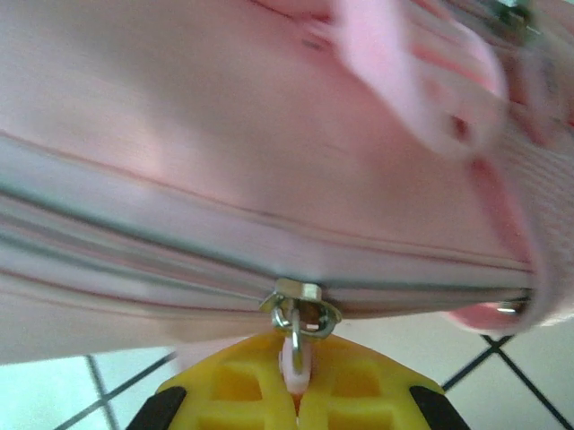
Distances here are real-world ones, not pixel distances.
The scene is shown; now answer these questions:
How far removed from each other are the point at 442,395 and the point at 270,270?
39 mm

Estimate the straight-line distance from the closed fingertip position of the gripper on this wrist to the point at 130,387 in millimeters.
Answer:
157

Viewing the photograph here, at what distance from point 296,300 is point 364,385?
2.2 cm

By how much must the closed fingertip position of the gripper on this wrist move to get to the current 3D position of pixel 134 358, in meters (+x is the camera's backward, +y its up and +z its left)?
(-0.117, -0.049, 0.093)

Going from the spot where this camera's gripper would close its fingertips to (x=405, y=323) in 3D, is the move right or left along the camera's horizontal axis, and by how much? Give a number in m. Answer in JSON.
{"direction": "right", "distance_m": 0.067}

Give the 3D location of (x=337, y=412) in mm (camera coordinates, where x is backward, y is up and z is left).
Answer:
(-57, -31, -8)

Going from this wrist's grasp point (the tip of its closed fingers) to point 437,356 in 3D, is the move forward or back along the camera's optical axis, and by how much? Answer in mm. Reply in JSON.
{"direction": "forward", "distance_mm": 103}

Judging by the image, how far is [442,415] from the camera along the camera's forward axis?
0.054 meters

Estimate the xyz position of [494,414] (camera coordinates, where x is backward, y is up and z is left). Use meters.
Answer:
(-0.181, -0.101, -0.108)

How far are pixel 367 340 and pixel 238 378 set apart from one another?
149 millimetres

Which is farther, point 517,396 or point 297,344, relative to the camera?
point 517,396

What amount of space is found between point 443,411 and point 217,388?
0.039 meters

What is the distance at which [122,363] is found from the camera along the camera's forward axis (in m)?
0.209

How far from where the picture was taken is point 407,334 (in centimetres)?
20.3

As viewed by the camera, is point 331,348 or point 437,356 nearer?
point 331,348

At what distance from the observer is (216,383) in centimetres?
6.7

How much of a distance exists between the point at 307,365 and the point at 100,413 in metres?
0.187

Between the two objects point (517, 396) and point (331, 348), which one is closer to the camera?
point (331, 348)

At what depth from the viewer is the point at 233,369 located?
0.071 m

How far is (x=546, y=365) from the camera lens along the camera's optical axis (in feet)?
0.621

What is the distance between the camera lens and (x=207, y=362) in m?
0.072

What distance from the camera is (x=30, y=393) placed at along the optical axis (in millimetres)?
206

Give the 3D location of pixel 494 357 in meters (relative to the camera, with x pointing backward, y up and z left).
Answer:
(-0.193, -0.077, -0.114)

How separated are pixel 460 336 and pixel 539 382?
4.3 cm

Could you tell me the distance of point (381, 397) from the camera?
0.060 metres
